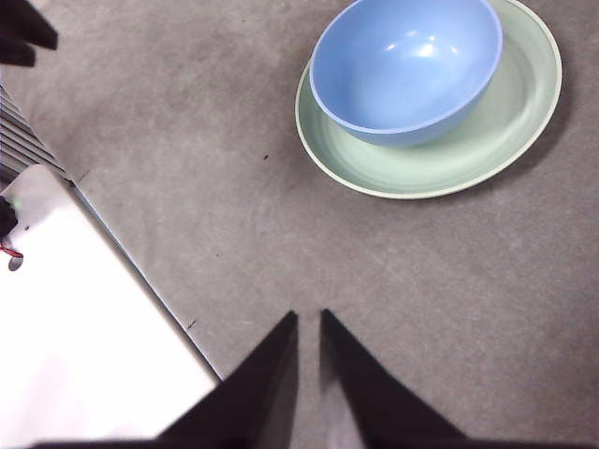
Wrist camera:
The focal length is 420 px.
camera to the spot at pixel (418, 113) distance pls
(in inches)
13.5 in
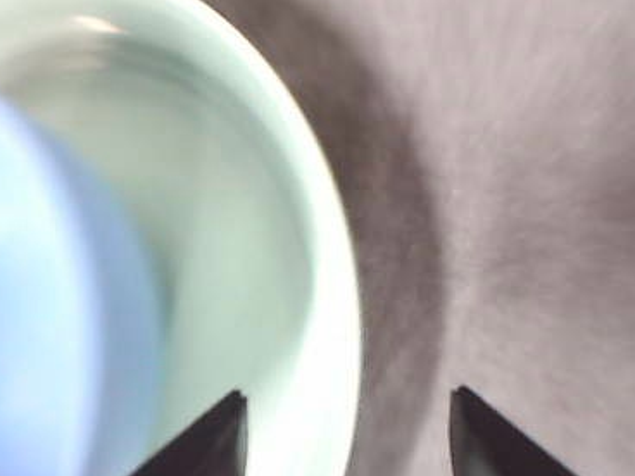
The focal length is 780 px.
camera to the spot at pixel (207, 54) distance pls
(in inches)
8.2 in
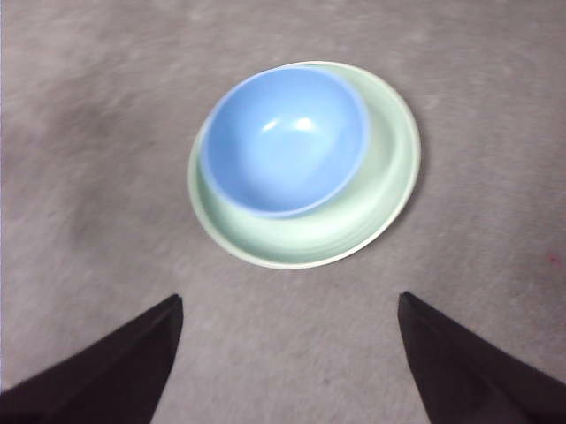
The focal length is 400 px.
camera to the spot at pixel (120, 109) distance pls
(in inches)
17.2 in
